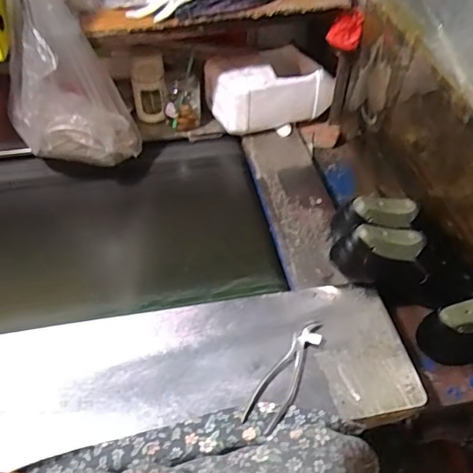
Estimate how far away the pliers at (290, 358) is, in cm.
69.8
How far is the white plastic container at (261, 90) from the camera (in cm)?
113.7
